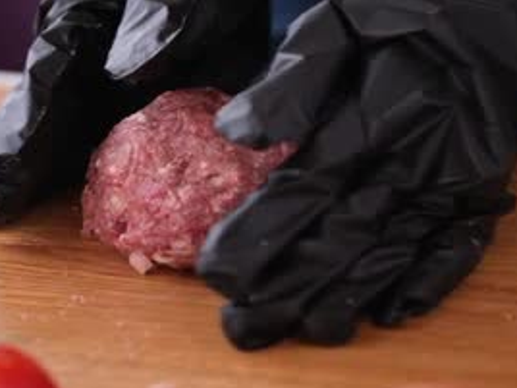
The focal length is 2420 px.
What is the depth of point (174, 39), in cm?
95.9
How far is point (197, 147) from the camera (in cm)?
93.5
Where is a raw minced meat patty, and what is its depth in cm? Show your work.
Position in the image: (170, 180)
Opposite edges: (99, 238), (228, 99)
Size in the image = √((228 - 99)² + (238 - 99)²) = 190 px
Actual size ≈ 7.3 cm
Depth = focal length · actual size / size in the image = 2420 · 7.3 / 190 = 93.0 cm
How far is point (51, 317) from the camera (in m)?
0.90
